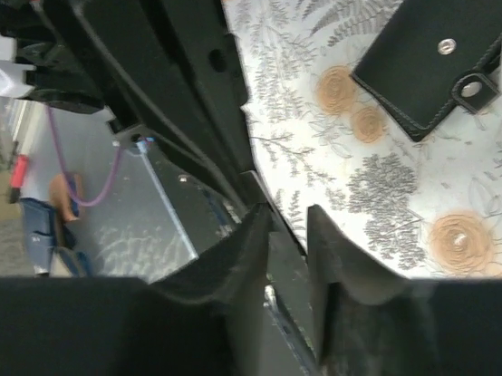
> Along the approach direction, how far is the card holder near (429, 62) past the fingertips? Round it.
5 in
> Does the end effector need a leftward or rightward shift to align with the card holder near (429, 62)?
right
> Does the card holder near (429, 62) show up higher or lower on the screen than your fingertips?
higher
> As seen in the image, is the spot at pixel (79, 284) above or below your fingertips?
below
